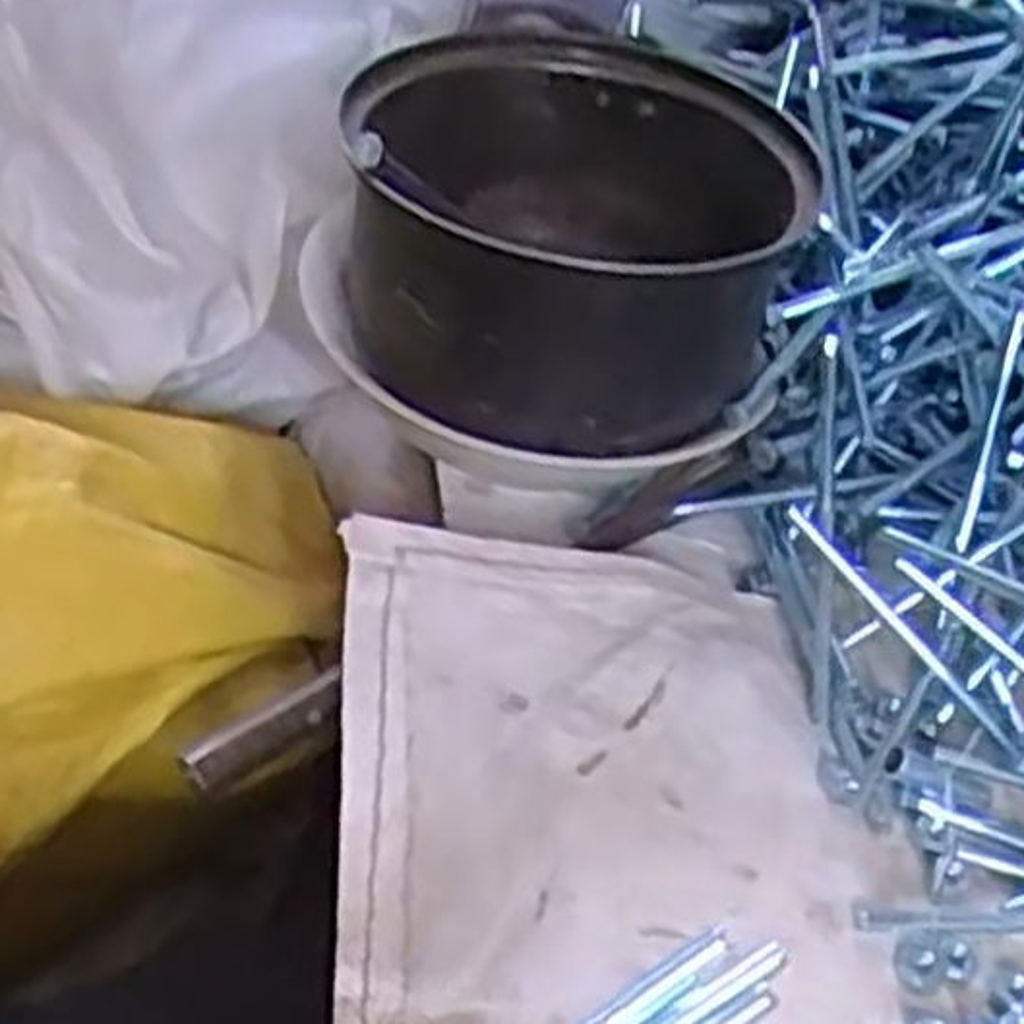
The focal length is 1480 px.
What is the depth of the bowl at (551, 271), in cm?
54.0
